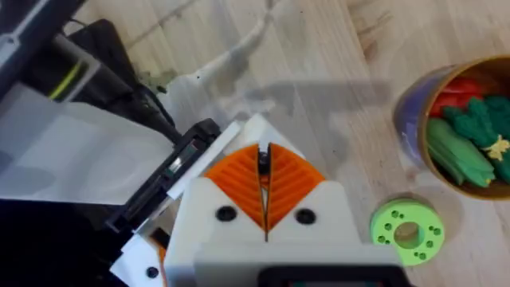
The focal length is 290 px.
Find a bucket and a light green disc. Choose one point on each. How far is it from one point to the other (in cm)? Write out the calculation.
Bucket: at (488, 70), depth ≈ 30.9 cm
Light green disc: at (402, 212), depth ≈ 37.1 cm
Gap across the image ≈ 17.7 cm
Depth gap = 37.1 - 30.9 = 6.2 cm
Total distance = sqrt(gap across the image^2 + depth gap^2) = sqrt(17.7^2 + 6.2^2) = 18.8 cm
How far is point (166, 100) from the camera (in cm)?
39.8
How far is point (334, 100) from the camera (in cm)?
37.5
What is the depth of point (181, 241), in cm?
12.1
